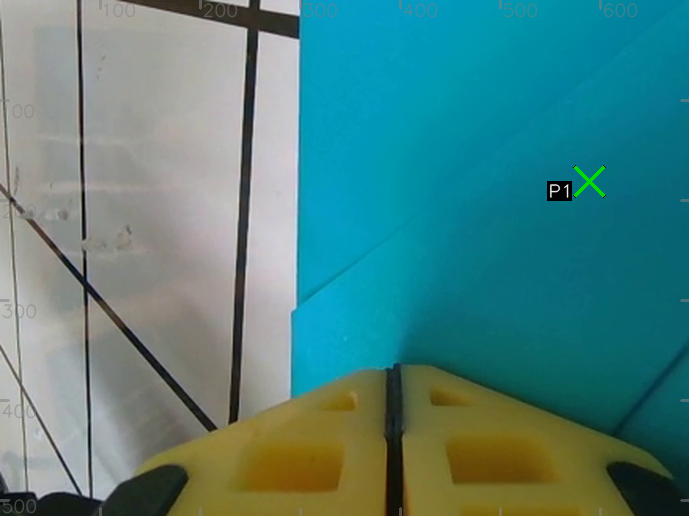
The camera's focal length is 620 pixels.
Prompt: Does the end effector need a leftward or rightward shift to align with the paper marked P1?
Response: right

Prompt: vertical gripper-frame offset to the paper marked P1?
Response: up: 4.0 cm

